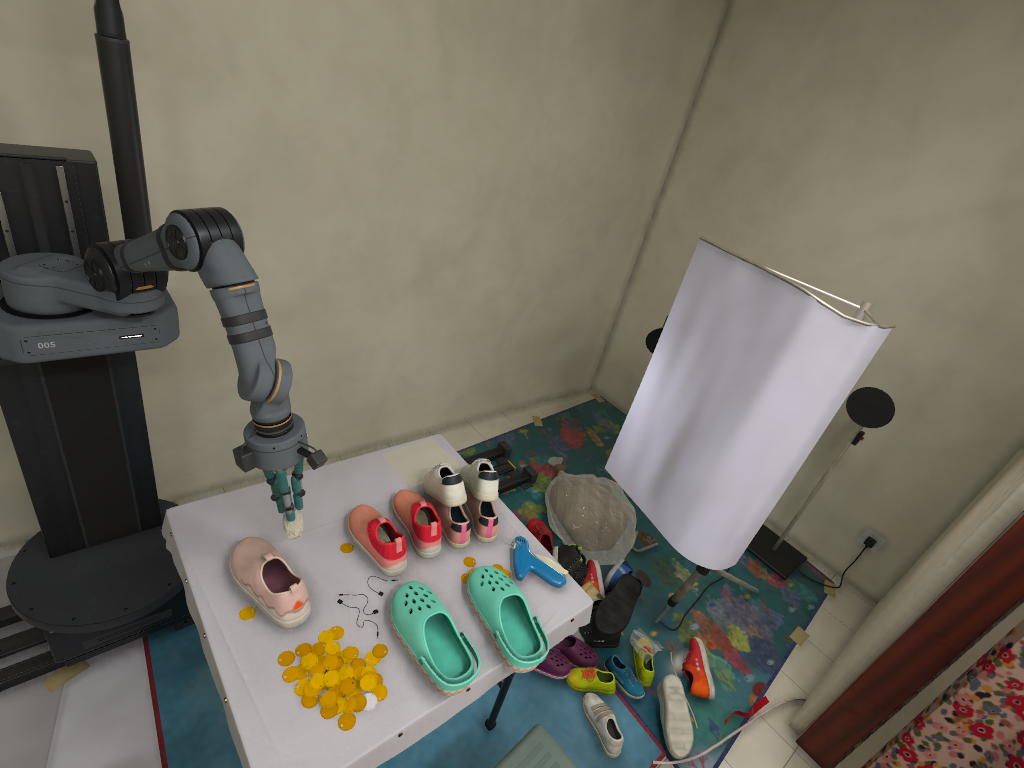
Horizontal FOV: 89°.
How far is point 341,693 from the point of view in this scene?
910mm

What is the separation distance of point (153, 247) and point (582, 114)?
1.831 m

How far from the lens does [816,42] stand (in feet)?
7.013

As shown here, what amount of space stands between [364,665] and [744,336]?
3.792 feet

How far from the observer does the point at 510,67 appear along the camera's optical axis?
1.871 metres

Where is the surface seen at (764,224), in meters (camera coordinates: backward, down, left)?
(-2.414, -0.733, -1.160)

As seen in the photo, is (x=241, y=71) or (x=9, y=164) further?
(x=241, y=71)

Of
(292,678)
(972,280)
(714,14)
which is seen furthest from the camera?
(714,14)

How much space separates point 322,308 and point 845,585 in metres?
2.555

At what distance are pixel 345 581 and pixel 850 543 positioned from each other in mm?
2289

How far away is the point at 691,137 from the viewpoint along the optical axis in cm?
260.5

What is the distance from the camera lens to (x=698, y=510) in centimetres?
155.0

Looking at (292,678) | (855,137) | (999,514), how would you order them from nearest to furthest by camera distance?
(292,678) < (999,514) < (855,137)

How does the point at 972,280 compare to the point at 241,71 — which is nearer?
the point at 241,71

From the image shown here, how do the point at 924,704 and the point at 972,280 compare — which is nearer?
the point at 924,704

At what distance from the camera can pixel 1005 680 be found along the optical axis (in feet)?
3.389

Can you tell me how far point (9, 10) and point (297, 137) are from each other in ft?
2.045

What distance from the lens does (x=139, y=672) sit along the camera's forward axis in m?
1.450

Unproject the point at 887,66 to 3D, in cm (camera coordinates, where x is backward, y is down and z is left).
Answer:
(-197.9, -119.6, -141.5)

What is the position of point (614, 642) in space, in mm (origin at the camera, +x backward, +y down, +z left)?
(-1827, 899, -356)

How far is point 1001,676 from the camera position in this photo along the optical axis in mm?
1035

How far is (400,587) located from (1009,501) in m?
1.402

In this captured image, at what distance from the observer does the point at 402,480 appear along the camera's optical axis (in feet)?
4.558
